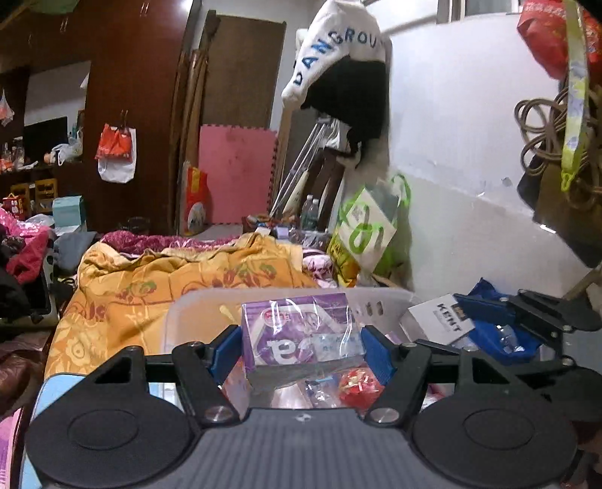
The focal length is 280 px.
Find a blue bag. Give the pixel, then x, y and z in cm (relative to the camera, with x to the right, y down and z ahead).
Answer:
[500, 338], at (48.8, 17.3, 54.7)

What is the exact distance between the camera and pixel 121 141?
1.627 meters

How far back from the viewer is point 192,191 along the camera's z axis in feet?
7.245

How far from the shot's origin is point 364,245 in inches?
39.17

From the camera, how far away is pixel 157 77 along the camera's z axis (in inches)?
60.38

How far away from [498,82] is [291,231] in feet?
3.859

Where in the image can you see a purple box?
(301, 330)

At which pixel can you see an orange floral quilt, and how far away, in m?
(169, 285), 0.829 m

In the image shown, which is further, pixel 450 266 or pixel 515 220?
pixel 450 266

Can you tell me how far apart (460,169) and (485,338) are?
0.536 metres

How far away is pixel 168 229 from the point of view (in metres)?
2.119

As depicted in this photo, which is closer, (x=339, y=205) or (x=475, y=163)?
(x=475, y=163)

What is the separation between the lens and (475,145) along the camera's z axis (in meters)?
0.689

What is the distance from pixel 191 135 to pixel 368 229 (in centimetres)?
193.0

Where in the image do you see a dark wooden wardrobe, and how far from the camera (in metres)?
(132, 94), 1.525 metres

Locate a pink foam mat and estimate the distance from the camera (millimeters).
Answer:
(237, 169), 2465 millimeters

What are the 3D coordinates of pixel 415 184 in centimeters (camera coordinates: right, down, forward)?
(43.2, -31.4, 97.3)

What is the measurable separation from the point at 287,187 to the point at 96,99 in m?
1.710

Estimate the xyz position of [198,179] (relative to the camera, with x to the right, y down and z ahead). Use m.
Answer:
(-0.865, -0.743, 2.173)

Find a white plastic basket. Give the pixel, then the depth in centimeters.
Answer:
(379, 301), 31.8 centimeters

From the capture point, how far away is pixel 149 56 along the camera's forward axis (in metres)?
1.422

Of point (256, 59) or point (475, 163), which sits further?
point (256, 59)

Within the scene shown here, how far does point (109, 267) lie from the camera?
0.868 m
